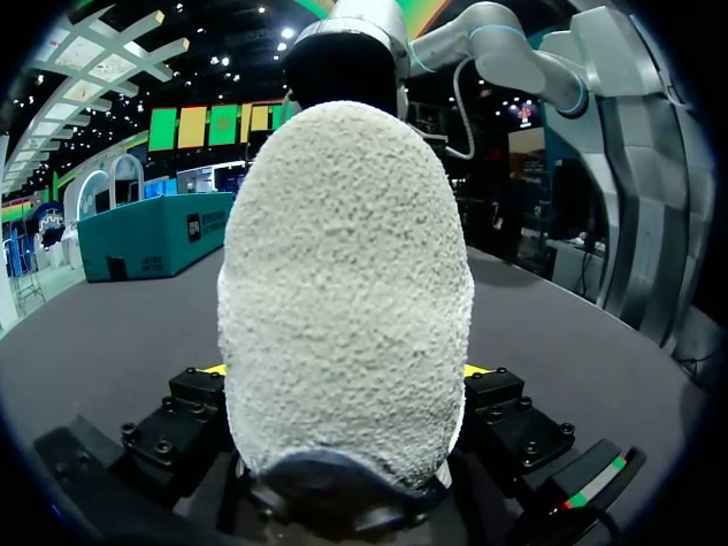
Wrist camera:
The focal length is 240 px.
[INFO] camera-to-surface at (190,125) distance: 337 centimetres
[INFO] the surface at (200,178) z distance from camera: 379 centimetres
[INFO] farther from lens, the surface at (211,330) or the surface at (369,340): the surface at (211,330)
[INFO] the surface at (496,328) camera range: 20 centimetres
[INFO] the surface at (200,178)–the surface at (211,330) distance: 512 centimetres
